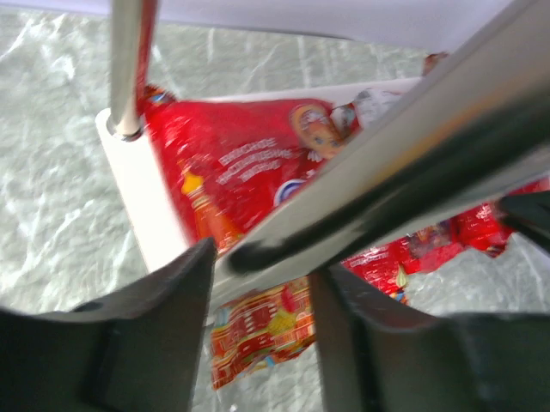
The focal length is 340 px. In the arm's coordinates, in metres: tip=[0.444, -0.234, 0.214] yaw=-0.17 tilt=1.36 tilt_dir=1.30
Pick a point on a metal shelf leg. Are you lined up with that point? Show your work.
Metal shelf leg: at (127, 69)
Spot straight below the gripper: (178, 312)
Gap right in the image ≈ -0.077 m
Gap up in the image ≈ 0.126 m
Image right, in the arm's axes = (cos(yaw), sin(yaw)) = (cos(-0.17), sin(-0.17)) = (0.986, -0.169)
Image up, in the arm's axes = (-sin(yaw), cos(yaw)) = (0.169, 0.986)
Move = gap right · image right + gap up · image up = -0.077 · (0.986, -0.169) + 0.126 · (0.169, 0.986) = (-0.055, 0.137) m
Target = tip + move = (0.444, -0.234) + (-0.055, 0.137) = (0.389, -0.097) m
Distance to move = √((-0.055)² + 0.137²) = 0.148 m
Lined up (within 0.02 m)? 0.148 ≥ 0.02, so no
